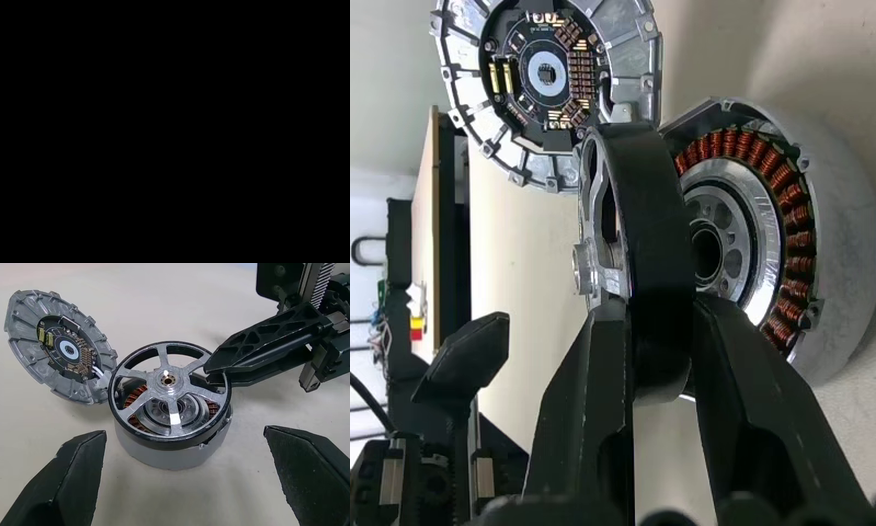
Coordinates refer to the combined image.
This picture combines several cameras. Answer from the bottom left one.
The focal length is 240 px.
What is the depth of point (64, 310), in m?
0.173
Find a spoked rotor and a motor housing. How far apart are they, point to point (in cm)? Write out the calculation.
Spoked rotor: pixel (170, 397), depth ≈ 14.5 cm
Motor housing: pixel (167, 452), depth ≈ 15.4 cm
Gap in the image plane ≈ 3.5 cm
Depth gap = 15.4 - 14.5 = 0.9 cm
Total distance = sqrt(gap in the image plane^2 + depth gap^2) = sqrt(3.5^2 + 0.9^2) = 3.6 cm
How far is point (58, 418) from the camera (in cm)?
19.7
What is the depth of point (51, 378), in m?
0.140
